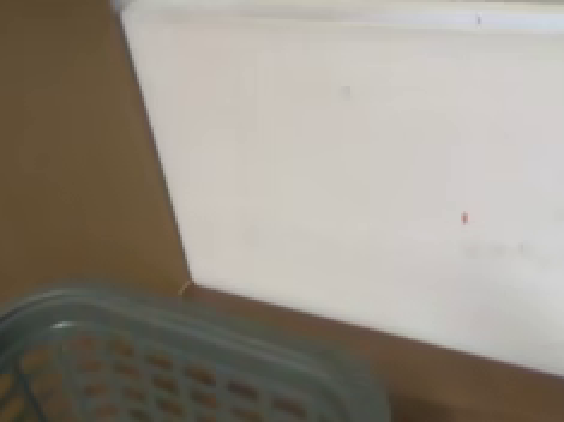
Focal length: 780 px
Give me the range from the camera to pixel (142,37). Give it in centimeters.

80.2 centimeters

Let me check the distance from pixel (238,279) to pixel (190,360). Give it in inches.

17.0 inches

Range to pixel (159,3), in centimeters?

77.1 centimeters

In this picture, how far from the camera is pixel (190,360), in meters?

0.514 meters

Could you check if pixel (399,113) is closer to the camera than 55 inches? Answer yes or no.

Yes

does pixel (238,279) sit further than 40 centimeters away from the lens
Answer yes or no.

Yes

